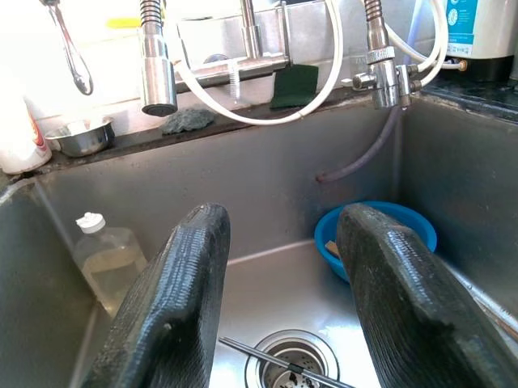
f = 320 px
Give me the width of the small steel bowl, please. Use a full sentence.
The small steel bowl measures 0.077 m across.
Find the real distance, not the image one, between the thin metal utensil at (x=236, y=345) and the small steel bowl at (x=82, y=137). Use a full sentence.
distance from the thin metal utensil at (x=236, y=345) to the small steel bowl at (x=82, y=137) is roughly 0.326 m
Estimate the camera's range to the small steel bowl. Use a full sentence.
Judging by eye, the small steel bowl is 0.399 m from the camera.
Can you tell how far the thin metal utensil at (x=236, y=345) is from the camera? Use a full sentence.
Measured from the camera, the thin metal utensil at (x=236, y=345) is 0.409 m away.
